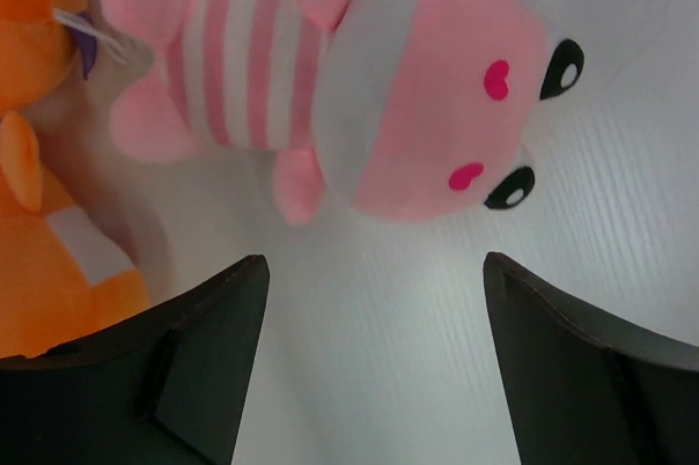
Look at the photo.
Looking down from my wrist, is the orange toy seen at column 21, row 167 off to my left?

yes

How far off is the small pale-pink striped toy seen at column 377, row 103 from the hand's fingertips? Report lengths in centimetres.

~6.2cm

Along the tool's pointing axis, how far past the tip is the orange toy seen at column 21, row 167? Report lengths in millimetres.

~62mm

